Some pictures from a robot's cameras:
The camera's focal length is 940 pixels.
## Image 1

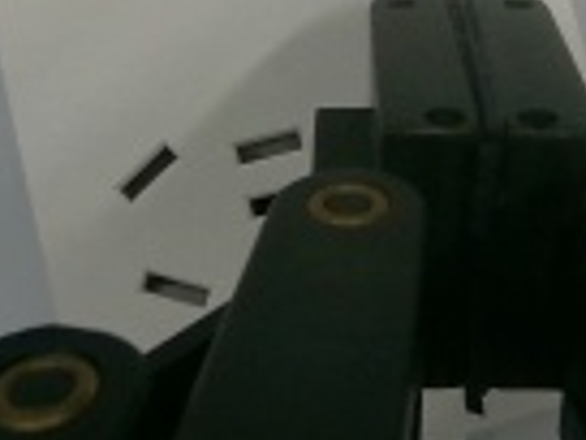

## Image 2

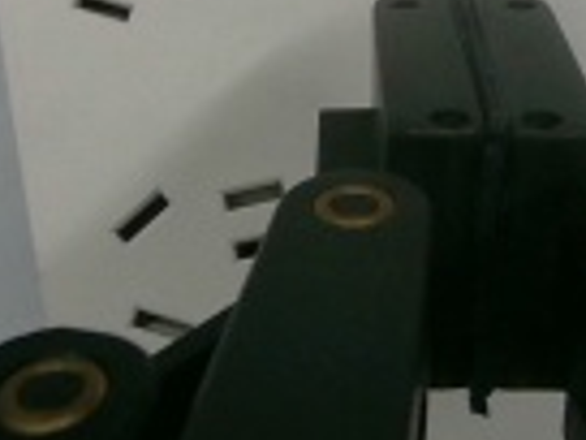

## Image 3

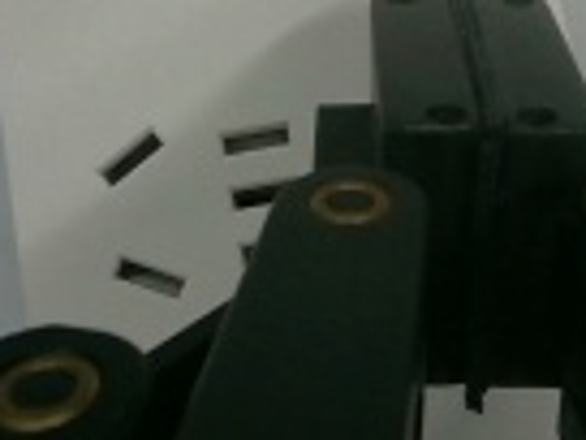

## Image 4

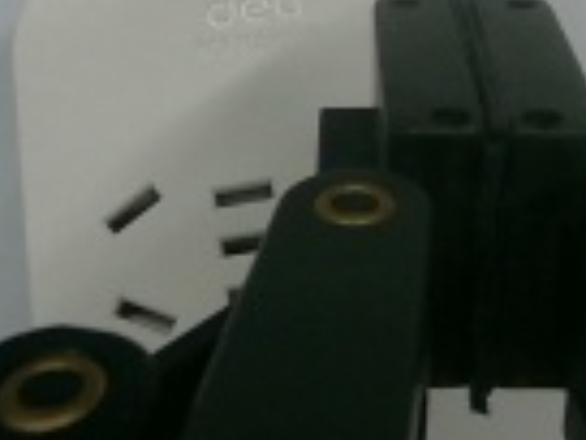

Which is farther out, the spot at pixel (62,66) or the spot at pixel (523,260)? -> the spot at pixel (62,66)
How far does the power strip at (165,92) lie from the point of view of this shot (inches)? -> approx. 5.1 inches
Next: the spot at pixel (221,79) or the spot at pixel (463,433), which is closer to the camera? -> the spot at pixel (463,433)
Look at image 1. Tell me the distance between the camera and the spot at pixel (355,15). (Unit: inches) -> approx. 4.5 inches
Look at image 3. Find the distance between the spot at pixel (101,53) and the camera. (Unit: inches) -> approx. 4.5 inches
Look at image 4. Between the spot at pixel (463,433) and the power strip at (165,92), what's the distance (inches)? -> approx. 2.4 inches
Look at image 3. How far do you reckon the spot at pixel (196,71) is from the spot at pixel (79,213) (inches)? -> approx. 0.8 inches
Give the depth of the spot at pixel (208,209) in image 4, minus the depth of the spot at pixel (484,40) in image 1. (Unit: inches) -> 1.5 inches
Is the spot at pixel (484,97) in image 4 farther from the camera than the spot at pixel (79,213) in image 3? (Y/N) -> N
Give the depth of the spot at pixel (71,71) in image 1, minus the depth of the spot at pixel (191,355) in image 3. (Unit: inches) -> 1.7 inches
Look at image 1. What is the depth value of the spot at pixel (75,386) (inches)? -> approx. 2.6 inches
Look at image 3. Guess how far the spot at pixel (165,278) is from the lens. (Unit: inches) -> approx. 4.5 inches
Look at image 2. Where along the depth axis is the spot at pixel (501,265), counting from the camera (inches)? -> approx. 3.2 inches
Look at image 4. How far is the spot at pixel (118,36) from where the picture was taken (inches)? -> approx. 5.2 inches
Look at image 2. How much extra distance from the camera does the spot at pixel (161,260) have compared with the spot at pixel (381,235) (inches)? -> approx. 2.1 inches
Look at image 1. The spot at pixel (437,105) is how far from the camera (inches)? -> approx. 3.3 inches
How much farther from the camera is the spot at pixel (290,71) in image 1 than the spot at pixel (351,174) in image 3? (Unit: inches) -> 1.4 inches
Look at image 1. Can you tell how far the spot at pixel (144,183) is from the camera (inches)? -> approx. 4.6 inches
